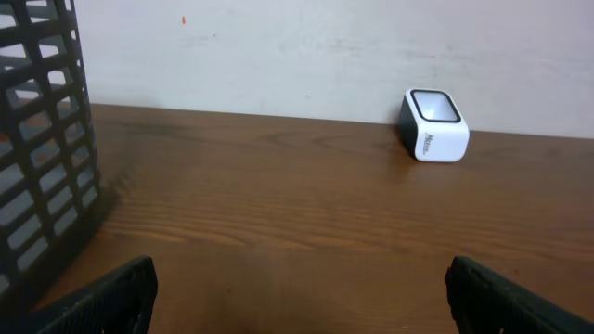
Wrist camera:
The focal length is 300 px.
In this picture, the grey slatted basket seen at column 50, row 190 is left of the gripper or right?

My answer: left.

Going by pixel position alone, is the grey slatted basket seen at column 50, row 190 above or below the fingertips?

The grey slatted basket seen at column 50, row 190 appears above the fingertips in the 2D image.

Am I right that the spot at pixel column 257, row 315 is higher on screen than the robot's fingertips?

No.

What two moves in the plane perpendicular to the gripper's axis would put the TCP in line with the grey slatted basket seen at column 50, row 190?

Shift 0.197 m left and 0.048 m down.

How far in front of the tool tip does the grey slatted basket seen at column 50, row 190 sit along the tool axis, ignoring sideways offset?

0.133 m forward.

